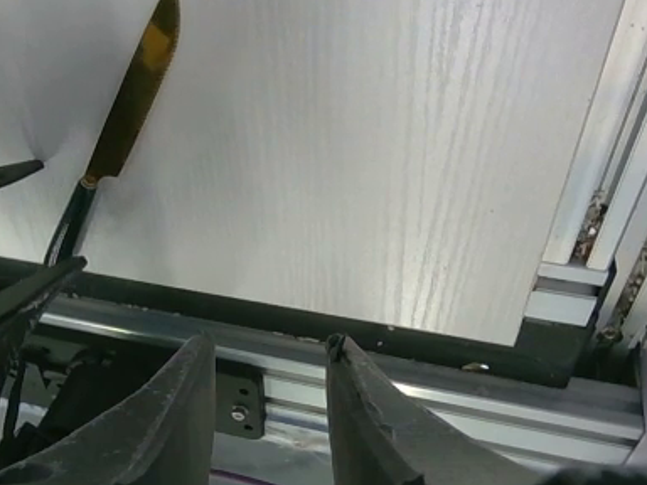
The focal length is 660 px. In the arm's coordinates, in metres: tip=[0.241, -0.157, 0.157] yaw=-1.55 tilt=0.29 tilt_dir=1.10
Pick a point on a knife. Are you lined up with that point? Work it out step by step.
Knife: at (130, 98)
Where the gripper would land: (368, 60)
Error right in the picture ≈ -0.104 m
Error up in the picture ≈ -0.030 m
Picture right, in the arm's axes = (cos(yaw), sin(yaw)) = (cos(-1.55), sin(-1.55)) = (0.021, -1.000)
Picture up, in the arm's axes = (-sin(yaw), cos(yaw)) = (1.000, 0.021)
Move = error right · picture right + error up · picture up = -0.104 · (0.021, -1.000) + (-0.030) · (1.000, 0.021) = (-0.032, 0.103) m
Goal = tip + move = (0.241, -0.157) + (-0.032, 0.103) = (0.209, -0.054) m
Distance to move = √((-0.032)² + 0.103²) = 0.108 m
Lined up (within 0.02 m)? 0.108 ≥ 0.02, so no
